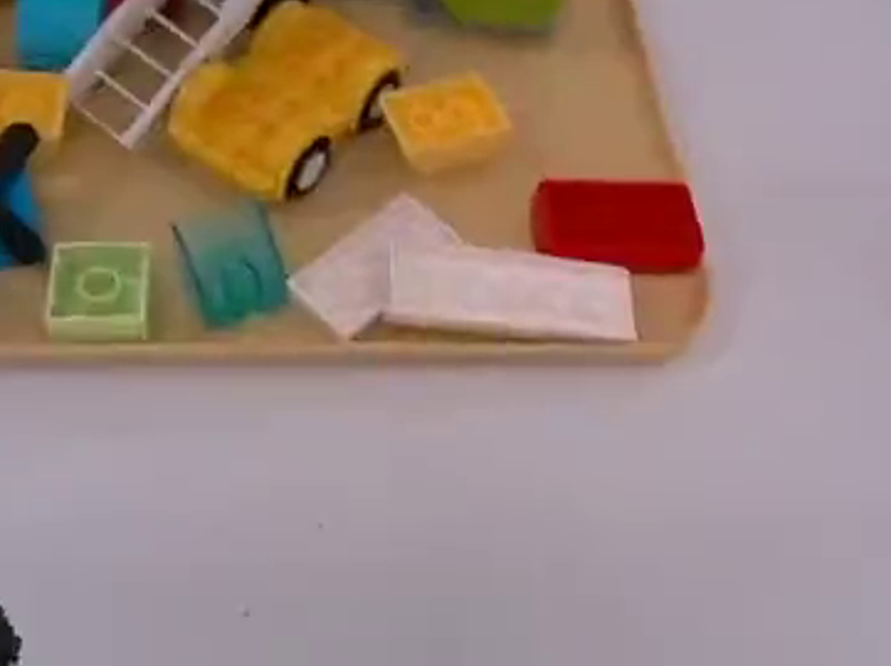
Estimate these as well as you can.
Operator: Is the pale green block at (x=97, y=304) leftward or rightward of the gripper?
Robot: left
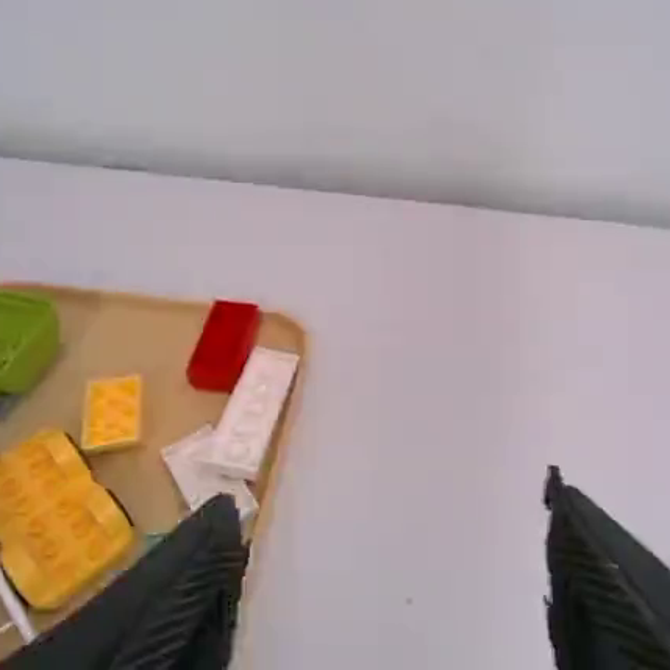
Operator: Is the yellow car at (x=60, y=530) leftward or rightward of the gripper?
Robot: left
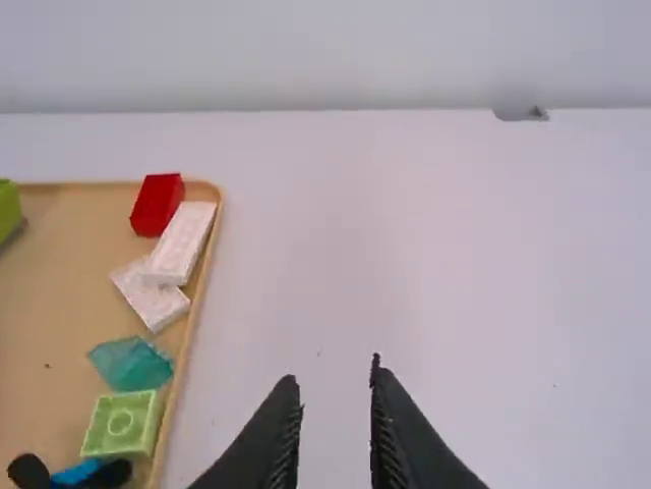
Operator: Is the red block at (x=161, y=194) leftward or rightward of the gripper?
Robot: left
